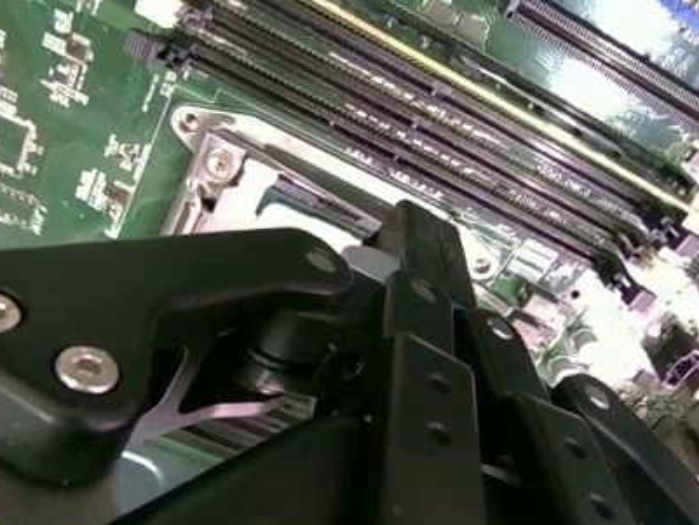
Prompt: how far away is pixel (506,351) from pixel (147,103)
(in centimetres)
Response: roughly 12.3 centimeters

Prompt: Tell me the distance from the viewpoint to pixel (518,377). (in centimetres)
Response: roughly 11.1 centimeters

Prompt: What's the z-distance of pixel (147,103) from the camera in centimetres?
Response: roughly 19.0 centimeters

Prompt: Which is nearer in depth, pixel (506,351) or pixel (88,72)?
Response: pixel (506,351)

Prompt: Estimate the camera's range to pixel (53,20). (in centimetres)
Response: roughly 17.9 centimeters

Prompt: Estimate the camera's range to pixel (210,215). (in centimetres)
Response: roughly 19.8 centimeters

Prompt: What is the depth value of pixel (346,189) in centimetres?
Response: roughly 19.8 centimeters

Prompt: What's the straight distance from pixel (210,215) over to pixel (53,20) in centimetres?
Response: roughly 6.3 centimeters

